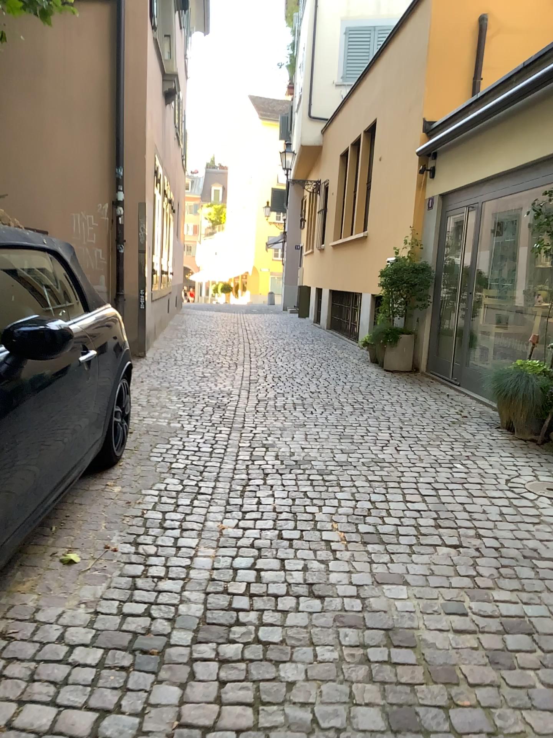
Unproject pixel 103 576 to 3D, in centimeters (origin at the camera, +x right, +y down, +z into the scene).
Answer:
(-71, 89, 254)

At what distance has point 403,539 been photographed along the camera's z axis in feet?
9.84

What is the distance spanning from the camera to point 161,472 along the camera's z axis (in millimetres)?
3873

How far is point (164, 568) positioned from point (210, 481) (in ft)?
3.73

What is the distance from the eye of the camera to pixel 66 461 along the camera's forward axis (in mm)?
2703

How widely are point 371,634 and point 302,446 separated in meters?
2.37

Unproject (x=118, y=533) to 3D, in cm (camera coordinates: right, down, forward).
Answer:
(-76, 83, 295)

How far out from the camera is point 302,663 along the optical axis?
80.0 inches

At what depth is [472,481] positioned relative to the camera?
381cm

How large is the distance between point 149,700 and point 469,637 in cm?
114

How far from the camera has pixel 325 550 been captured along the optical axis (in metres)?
2.87

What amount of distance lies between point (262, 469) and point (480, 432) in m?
2.02

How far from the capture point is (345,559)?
109 inches

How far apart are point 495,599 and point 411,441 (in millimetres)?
2303

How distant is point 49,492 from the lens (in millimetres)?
2539

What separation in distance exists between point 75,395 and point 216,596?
41.8 inches

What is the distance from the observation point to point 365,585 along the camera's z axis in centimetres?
255

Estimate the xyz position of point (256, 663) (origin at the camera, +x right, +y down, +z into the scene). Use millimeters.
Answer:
(-63, 999, 2023)
